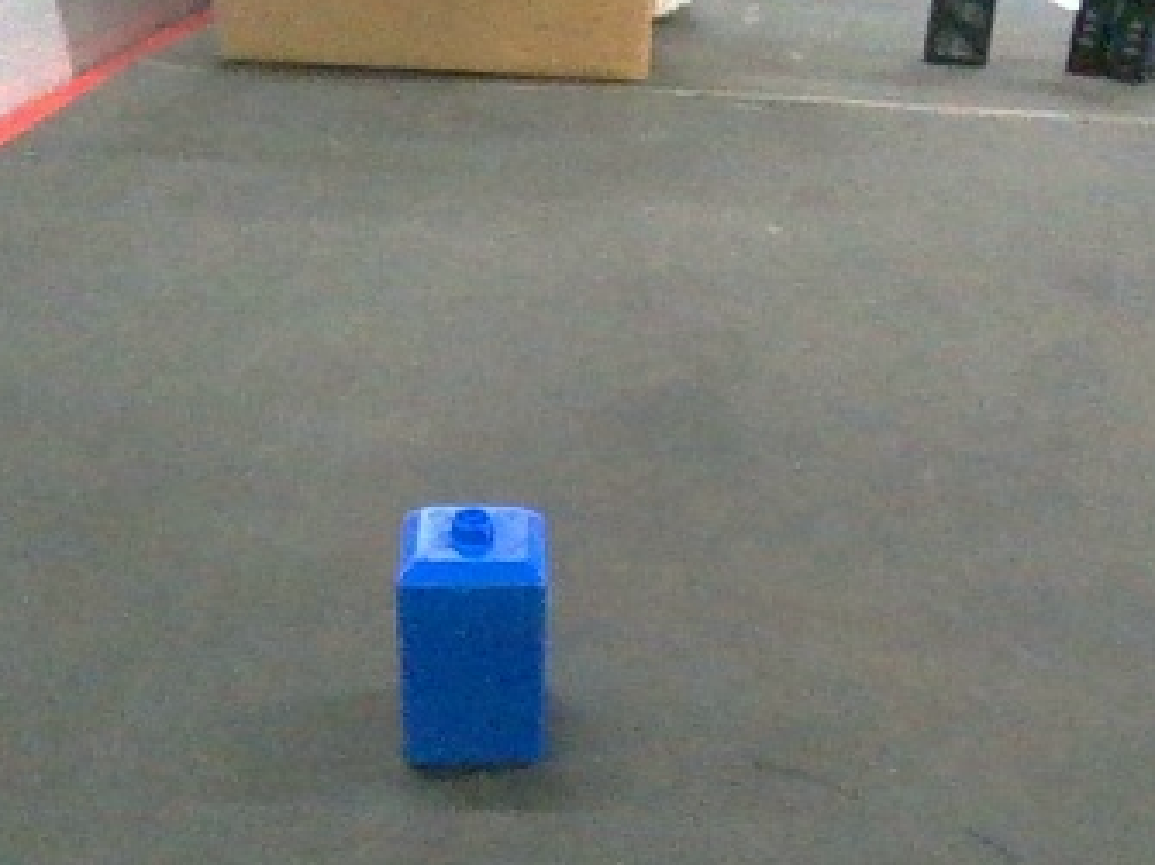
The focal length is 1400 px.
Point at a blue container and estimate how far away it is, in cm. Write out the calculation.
Position in the image: (474, 560)
Opposite edges: (472, 508), (472, 766)
Apparent span = 766 - 508 = 258 px
True span ≈ 8.2 cm
Distance = focal length * true span / apparent span = 1400 * 8.2 / 258 = 44.5 cm
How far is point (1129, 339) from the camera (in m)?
0.843
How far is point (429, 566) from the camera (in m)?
0.415
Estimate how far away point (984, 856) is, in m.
0.420
